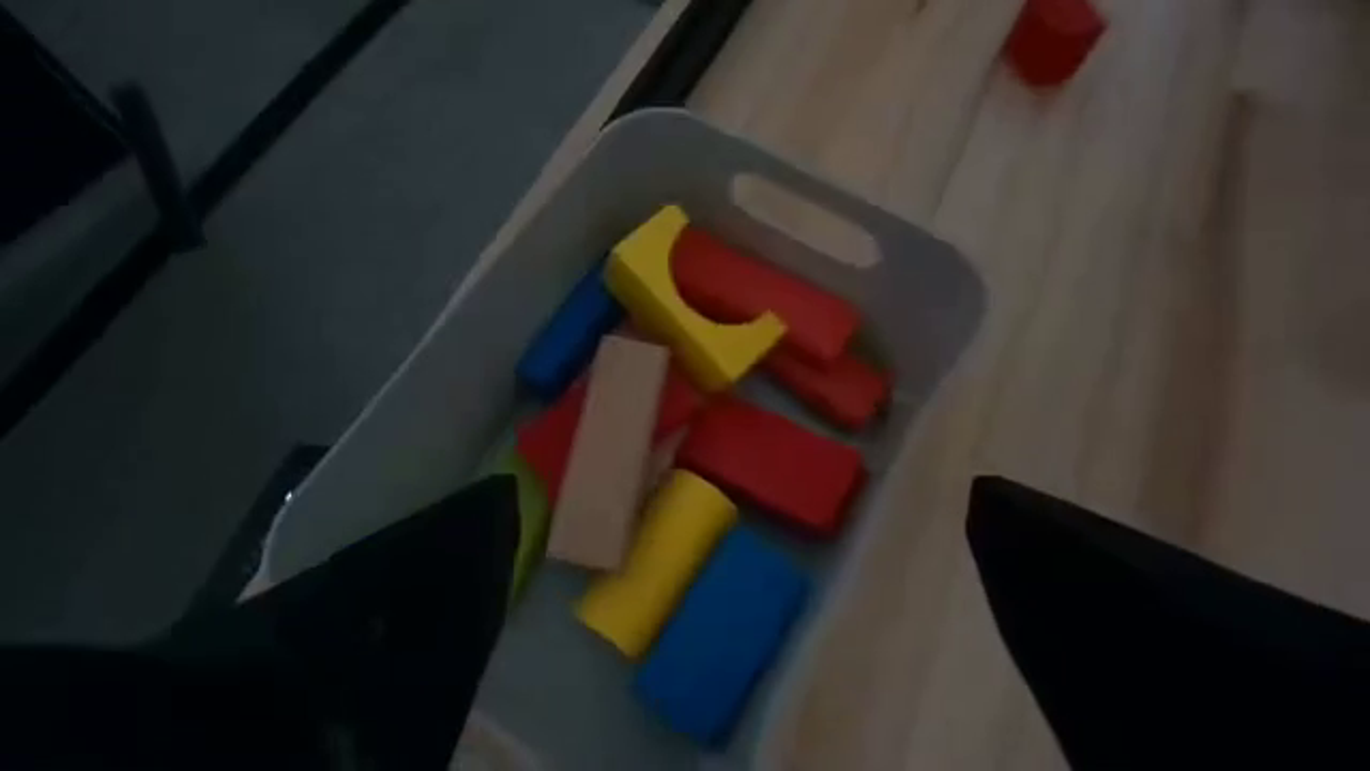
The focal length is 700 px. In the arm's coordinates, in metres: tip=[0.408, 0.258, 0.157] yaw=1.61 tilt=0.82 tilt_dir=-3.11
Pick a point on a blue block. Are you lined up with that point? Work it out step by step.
Blue block: at (720, 641)
Spot straight below the gripper: (720, 626)
Error right in the picture ≈ 0.000 m
Error up in the picture ≈ -0.004 m
Picture right, in the arm's axes = (cos(yaw), sin(yaw)) = (cos(1.61), sin(1.61)) = (-0.039, 0.999)
Picture up, in the arm's axes = (-sin(yaw), cos(yaw)) = (-0.999, -0.039)
Move = error right × picture right + error up × picture up = 0.000 × (-0.039, 0.999) + (-0.004) × (-0.999, -0.039) = (0.004, 0.000) m
Target = tip + move = (0.408, 0.258) + (0.004, 0.000) = (0.412, 0.258) m
Distance to move = √(0.004² + 0.000²) = 0.004 m
Lined up (within 0.02 m)? 0.004 < 0.02, so yes
